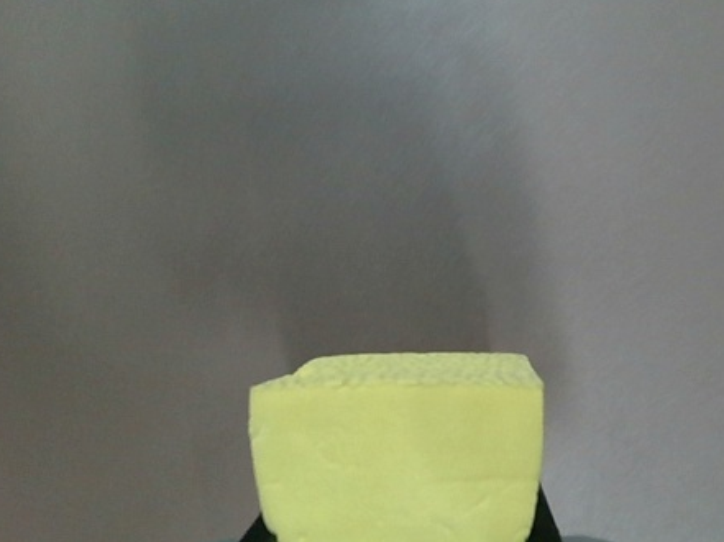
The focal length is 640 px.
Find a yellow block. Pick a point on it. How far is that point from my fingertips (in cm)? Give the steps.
Where the fingertips would meet: pixel (411, 500), depth ~ 16.4 cm
Yellow block: pixel (396, 462), depth ~ 12.0 cm
Forward = object depth - fingertip depth = 12.0 - 16.4 = -4.4 cm
Right of the fingertips ~ 0.0 cm
Down from the fingertips ~ -2.3 cm
Straight-line distance = sqrt(forward**2 + right**2 + down**2) = sqrt((-4.4)**2 + 0.0**2 + (-2.3)**2) = 5.0 cm
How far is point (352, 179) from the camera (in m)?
0.23
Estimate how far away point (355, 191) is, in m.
0.23
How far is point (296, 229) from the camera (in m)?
0.23
